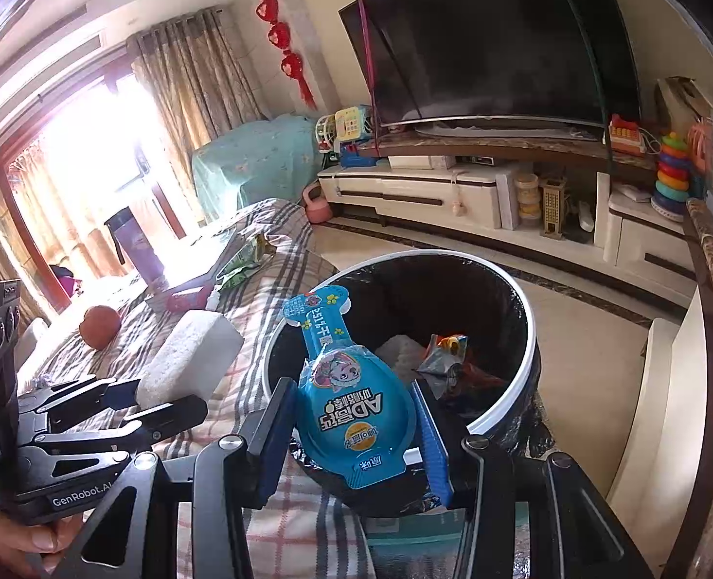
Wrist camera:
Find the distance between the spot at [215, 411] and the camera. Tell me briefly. Roughly 0.226 m.
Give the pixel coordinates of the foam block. [189, 359]
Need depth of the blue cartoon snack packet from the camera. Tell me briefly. Estimated at 0.102 m.
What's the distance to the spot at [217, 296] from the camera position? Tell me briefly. Around 0.375 m.
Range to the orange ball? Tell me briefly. 0.409 m from the camera.
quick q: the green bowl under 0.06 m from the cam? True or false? This image doesn't seem to have a green bowl in it.
